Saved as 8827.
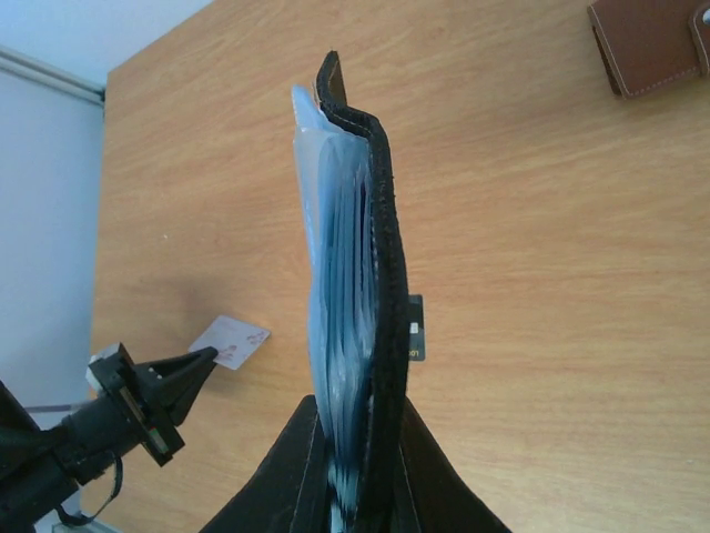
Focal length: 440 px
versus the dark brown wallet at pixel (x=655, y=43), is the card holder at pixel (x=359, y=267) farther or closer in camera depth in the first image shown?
closer

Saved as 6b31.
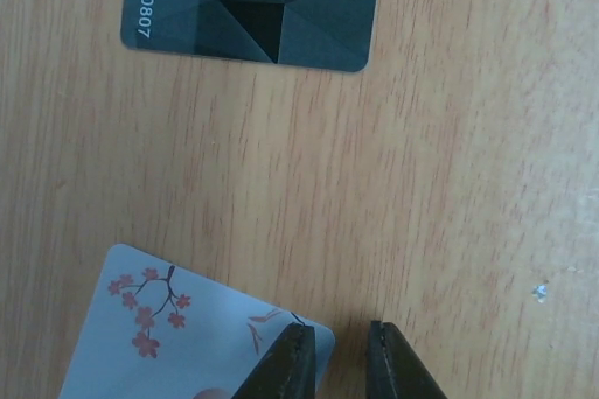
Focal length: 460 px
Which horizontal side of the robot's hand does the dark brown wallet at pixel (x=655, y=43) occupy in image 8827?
right

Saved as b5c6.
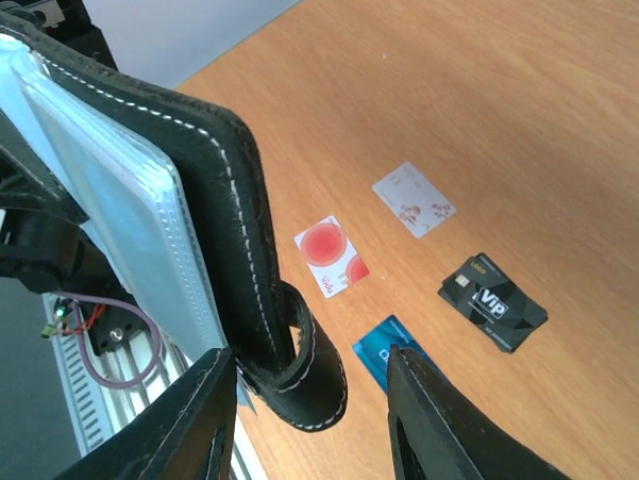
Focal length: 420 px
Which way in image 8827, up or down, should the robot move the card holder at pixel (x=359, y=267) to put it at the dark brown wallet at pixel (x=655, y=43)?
up

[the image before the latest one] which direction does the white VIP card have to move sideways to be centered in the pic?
right

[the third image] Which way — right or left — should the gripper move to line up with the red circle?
right

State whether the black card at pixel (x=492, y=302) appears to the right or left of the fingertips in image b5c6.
right

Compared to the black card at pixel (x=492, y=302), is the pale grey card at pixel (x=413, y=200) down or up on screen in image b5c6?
up

